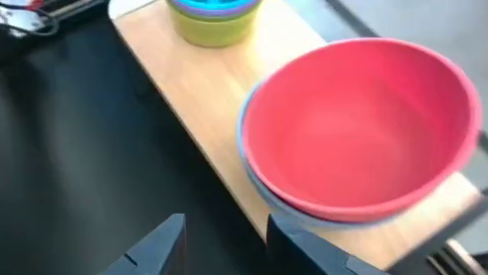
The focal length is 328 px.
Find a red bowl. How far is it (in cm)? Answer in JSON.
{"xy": [360, 121], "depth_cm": 27.7}
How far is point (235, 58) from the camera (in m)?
0.378
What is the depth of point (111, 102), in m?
0.534
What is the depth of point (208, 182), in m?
0.473
